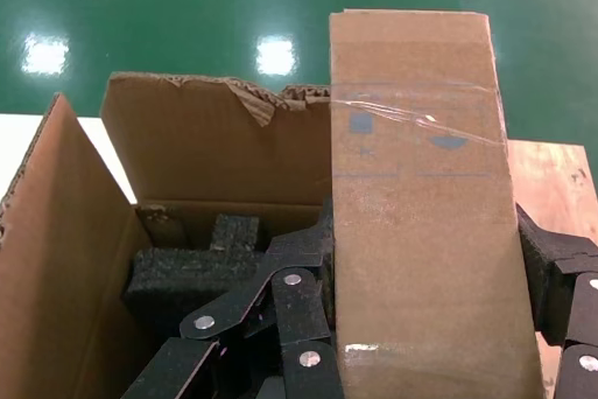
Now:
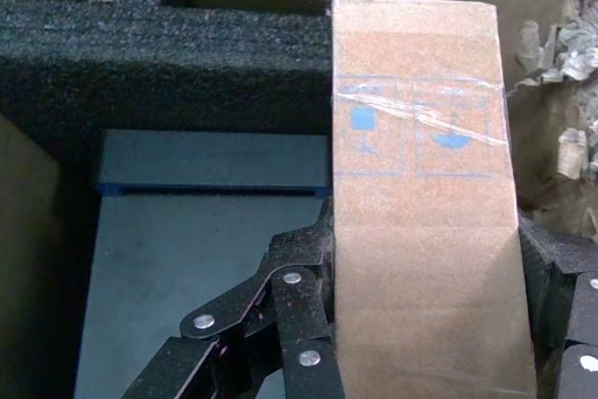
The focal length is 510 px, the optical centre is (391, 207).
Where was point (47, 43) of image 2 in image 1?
[183, 279]
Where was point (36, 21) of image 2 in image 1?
[177, 264]
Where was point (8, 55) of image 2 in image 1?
[159, 287]
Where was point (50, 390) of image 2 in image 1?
out of view
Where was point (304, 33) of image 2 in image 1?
hidden
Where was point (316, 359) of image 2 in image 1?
on the gripper
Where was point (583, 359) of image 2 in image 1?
on the gripper
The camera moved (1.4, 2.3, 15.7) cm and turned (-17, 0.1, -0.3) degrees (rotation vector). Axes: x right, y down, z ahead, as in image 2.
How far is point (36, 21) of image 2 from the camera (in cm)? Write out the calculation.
Same point in image 1: (177, 264)
Lens distortion: small
With the camera's turn undone = (177, 264) rotated by (17, -0.1, 0.3) degrees = (174, 110)
Parallax in x = 174 − 36 = 138 px
Pixels from centre = 174 − 391 = -217 px
Depth = (focal length × move right − pixels from centre × move ahead) ÷ parallax = (510 × 1.4 − (-217) × 15.7) ÷ 138 = (714 − (-3406.9)) ÷ 138 = 4120.9 ÷ 138 = 29.9 cm
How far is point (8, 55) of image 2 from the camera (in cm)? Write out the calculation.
Same point in image 1: (159, 287)
Lens distortion: small
With the camera's turn undone = (159, 287) rotated by (17, -0.1, 0.3) degrees = (158, 133)
Parallax in x = 158 − 8 = 150 px
Pixels from centre = 158 − 391 = -233 px
Depth = (focal length × move right − pixels from centre × move ahead) ÷ parallax = (510 × 1.4 − (-233) × 15.7) ÷ 150 = (714 − (-3658.1)) ÷ 150 = 4372.1 ÷ 150 = 29.1 cm
